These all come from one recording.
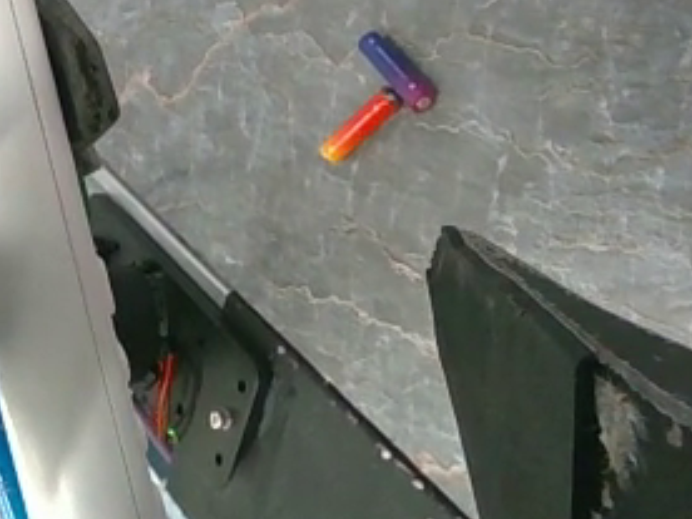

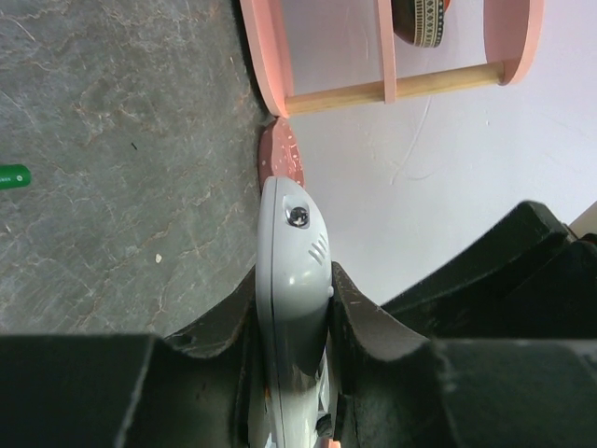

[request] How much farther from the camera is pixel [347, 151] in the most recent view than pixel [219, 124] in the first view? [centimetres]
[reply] 22.7 cm
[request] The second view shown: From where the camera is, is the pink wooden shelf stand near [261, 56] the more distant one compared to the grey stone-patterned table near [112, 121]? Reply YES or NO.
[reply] YES
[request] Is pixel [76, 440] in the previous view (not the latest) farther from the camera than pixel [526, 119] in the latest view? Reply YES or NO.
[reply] NO
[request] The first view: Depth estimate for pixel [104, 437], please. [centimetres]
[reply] 13.9 cm
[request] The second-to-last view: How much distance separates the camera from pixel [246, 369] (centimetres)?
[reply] 45.7 cm
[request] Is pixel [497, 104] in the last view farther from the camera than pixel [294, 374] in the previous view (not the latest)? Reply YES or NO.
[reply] YES
